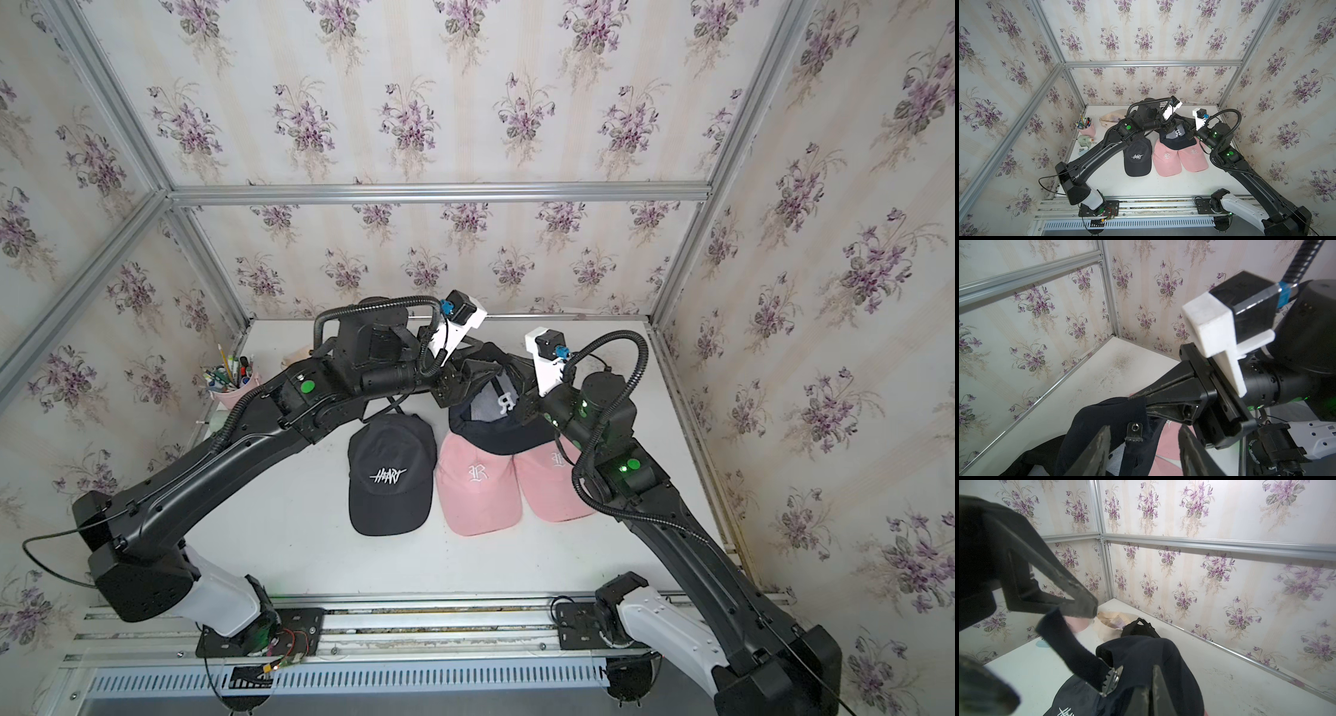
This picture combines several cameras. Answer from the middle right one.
| fingers to the buckle at (1134, 432) forward along the gripper's pointing direction | 2.0cm |
| planar gripper move to the buckle at (1134, 432) | 1.0cm left, 3.0cm down |
